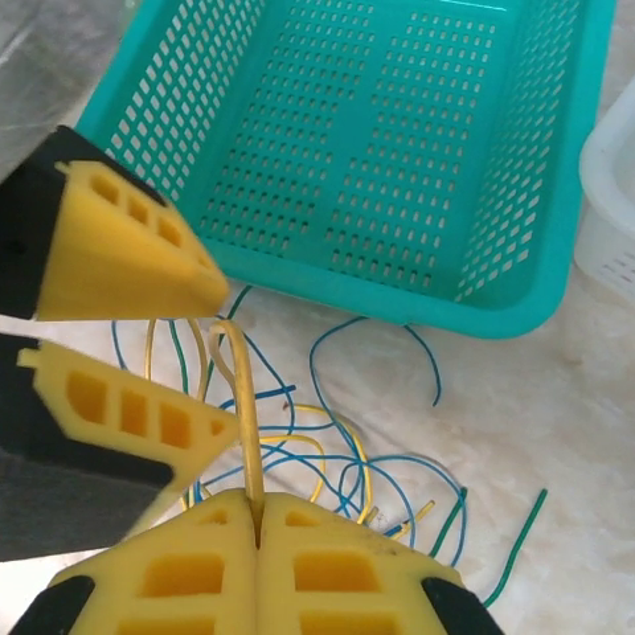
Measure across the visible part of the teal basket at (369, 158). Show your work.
Real size ~ 25.7 cm
Edge pixels: (94, 94), (577, 173)
Apparent size = sqrt((577 - 94)**2 + (173 - 94)**2) = 489 px
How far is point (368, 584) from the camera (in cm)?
6.8
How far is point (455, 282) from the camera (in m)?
0.33
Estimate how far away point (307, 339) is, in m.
0.34
